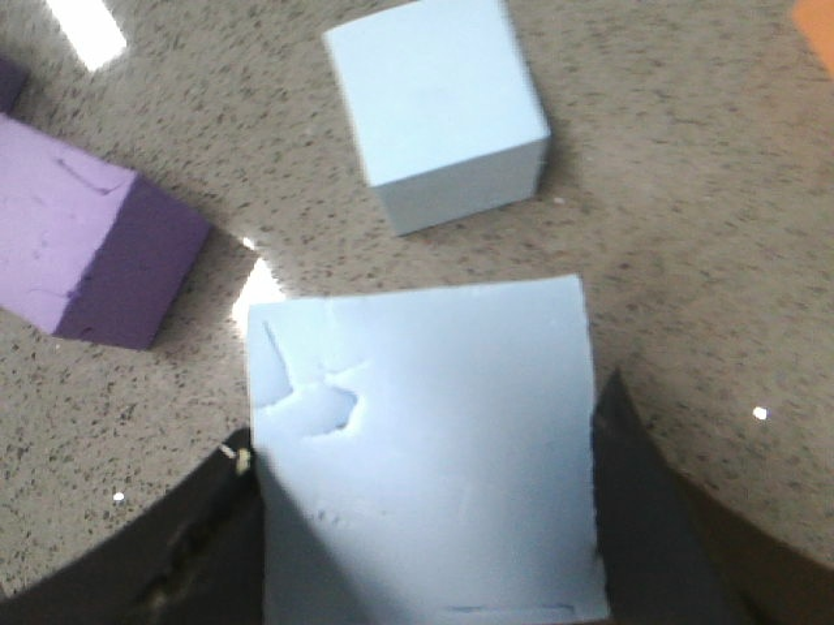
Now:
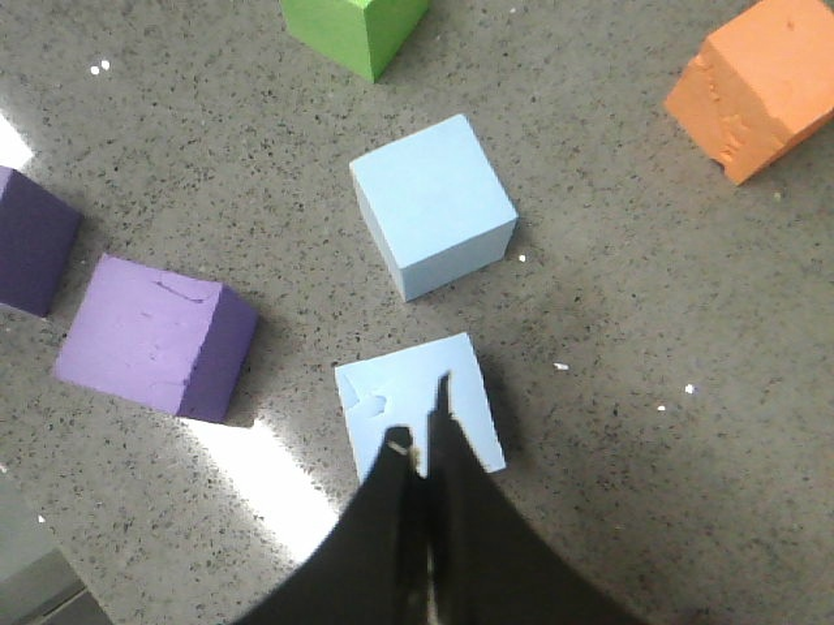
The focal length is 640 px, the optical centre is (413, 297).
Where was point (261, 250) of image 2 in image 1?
[227, 144]
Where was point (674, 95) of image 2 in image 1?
[810, 3]
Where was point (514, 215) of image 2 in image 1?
[540, 133]
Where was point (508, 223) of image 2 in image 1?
[532, 144]
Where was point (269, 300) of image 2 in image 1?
[227, 207]
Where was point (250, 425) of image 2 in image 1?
[181, 358]
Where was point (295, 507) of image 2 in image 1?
hidden
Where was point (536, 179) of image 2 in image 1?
[596, 96]
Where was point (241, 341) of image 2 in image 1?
[179, 254]
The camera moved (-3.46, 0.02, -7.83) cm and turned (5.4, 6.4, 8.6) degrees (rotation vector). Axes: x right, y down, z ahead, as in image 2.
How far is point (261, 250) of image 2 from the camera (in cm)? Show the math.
Same point in image 1: (227, 144)
Lens distortion: small
With the camera's turn undone = (227, 144) rotated by (-5.4, -6.4, -8.6) degrees = (133, 237)
Disparity in x = 133 - 261 = -128 px
Pixels from centre = 133 - 413 = -280 px
Depth = (focal length * move right - pixels from centre * move ahead) / disparity = (640 * (-3.46) - (-280) * (-7.83)) / (-128) = (-2214.4 - 2192.4) / (-128) = -4406.8 / (-128) = 34.4 cm
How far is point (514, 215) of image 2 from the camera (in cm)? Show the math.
Same point in image 1: (540, 133)
Lens distortion: small
With the camera's turn undone = (540, 133) rotated by (-5.4, -6.4, -8.6) degrees = (445, 186)
Disparity in x = 445 - 514 = -69 px
Pixels from centre = 445 - 413 = 32 px
Depth = (focal length * move right - pixels from centre * move ahead) / disparity = (640 * (-3.46) - 32 * (-7.83)) / (-69) = (-2214.4 - (-250.56)) / (-69) = -1963.84 / (-69) = 28.5 cm
